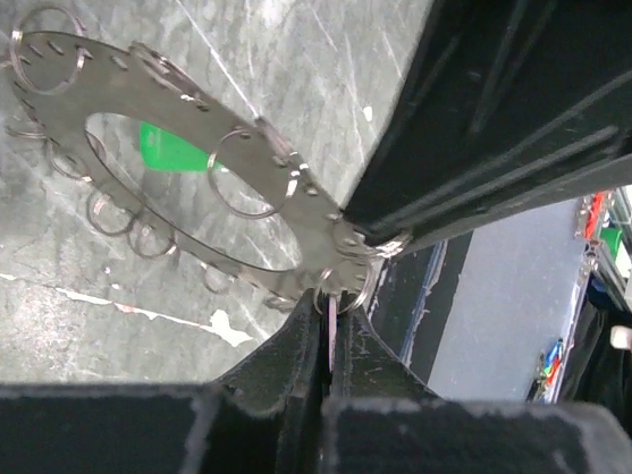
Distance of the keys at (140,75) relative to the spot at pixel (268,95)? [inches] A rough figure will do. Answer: 6 in
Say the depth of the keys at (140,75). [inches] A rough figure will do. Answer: 6 in
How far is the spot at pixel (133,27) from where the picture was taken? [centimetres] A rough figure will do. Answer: 23 cm
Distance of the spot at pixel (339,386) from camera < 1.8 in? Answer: no
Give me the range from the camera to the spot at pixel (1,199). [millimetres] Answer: 203 mm
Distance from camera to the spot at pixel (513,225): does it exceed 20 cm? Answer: yes
